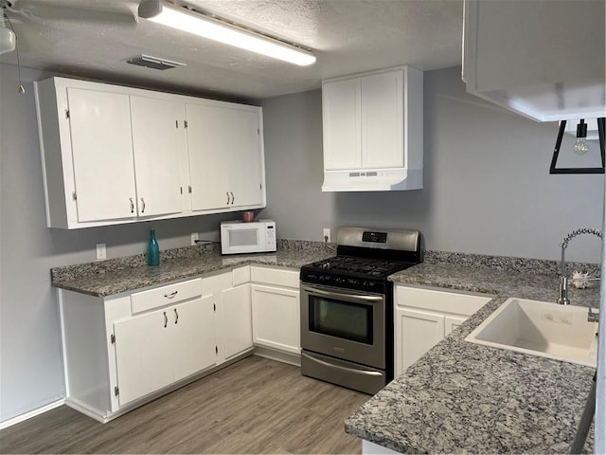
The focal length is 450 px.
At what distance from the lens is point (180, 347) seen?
3266 millimetres

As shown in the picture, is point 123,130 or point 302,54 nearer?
point 302,54

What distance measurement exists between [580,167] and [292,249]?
2.39 meters

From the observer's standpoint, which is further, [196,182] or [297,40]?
[196,182]

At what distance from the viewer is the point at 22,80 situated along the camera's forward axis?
294 cm

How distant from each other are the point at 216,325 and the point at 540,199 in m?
2.51

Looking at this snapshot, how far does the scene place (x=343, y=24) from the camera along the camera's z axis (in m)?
2.22

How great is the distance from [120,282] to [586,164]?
3.09m

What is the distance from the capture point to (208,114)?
12.5ft

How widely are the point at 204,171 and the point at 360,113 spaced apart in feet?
4.56

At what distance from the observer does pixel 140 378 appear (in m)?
3.04

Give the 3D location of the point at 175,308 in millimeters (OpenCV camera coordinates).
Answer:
(-911, 579, 3219)

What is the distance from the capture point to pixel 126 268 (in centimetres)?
350

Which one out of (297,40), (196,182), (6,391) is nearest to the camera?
(297,40)

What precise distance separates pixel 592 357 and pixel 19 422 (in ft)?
10.8

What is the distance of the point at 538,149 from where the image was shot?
9.66 ft

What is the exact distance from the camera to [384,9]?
2061mm

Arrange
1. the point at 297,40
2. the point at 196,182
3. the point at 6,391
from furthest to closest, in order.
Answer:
the point at 196,182
the point at 6,391
the point at 297,40

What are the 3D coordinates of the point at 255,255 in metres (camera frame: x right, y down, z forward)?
(-0.43, 0.25, 4.00)

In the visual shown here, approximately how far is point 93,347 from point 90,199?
98cm

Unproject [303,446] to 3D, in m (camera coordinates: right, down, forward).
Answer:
(0.00, 1.28, 2.63)

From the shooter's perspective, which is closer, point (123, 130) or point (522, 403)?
point (522, 403)

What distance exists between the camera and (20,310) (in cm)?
298
